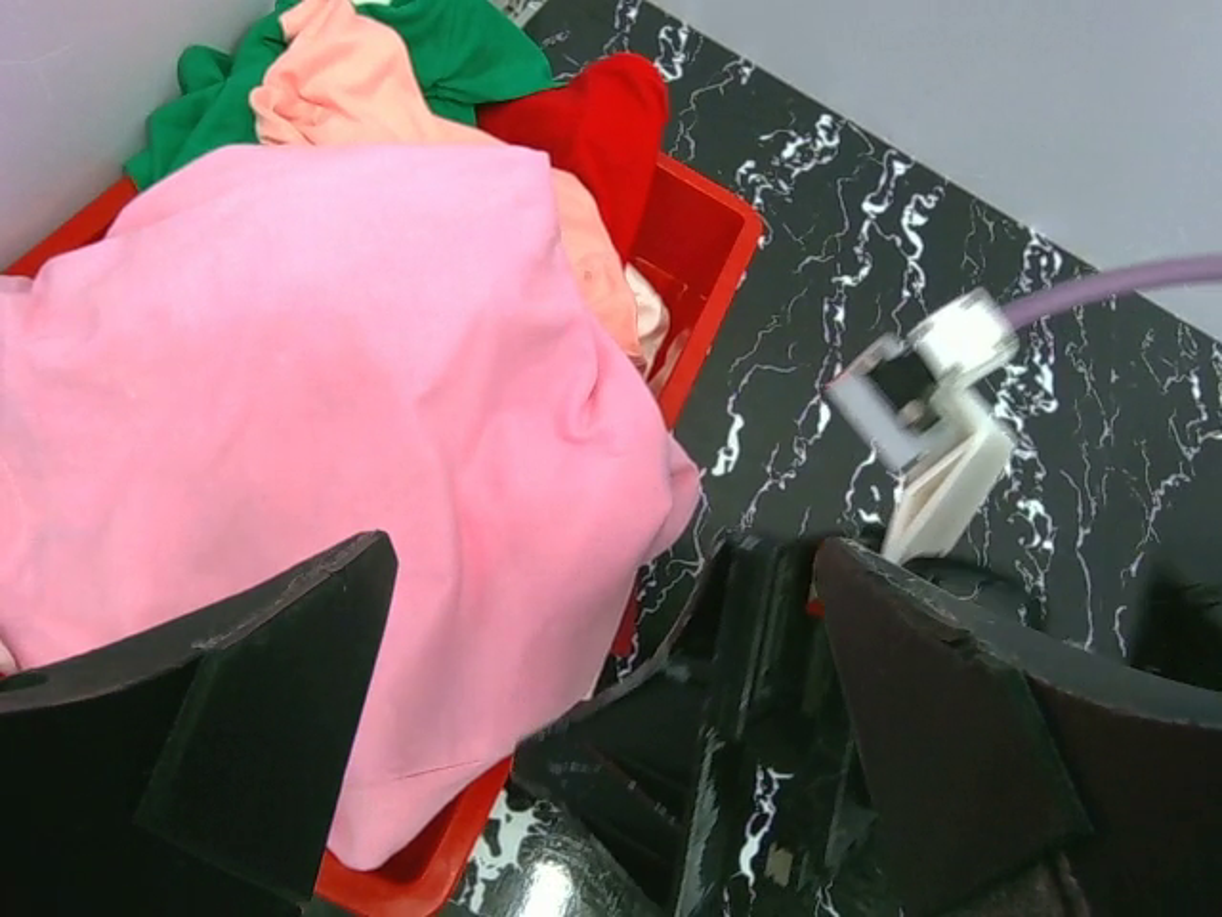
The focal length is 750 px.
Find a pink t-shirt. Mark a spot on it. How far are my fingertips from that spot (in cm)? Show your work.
Where the fingertips would meet: pixel (604, 562), depth ≈ 14.9 cm
Pink t-shirt: pixel (342, 383), depth ≈ 28.3 cm
Ahead = object depth - fingertip depth = 28.3 - 14.9 = 13.4 cm
Right of the fingertips ≈ -10.1 cm
Down from the fingertips ≈ -5.1 cm
Total distance = sqrt(ahead^2 + right^2 + down^2) = sqrt(13.4^2 + (-10.1)^2 + (-5.1)^2) = 17.5 cm
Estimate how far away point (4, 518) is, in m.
0.275
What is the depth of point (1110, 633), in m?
0.523
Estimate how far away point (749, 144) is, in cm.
63.4
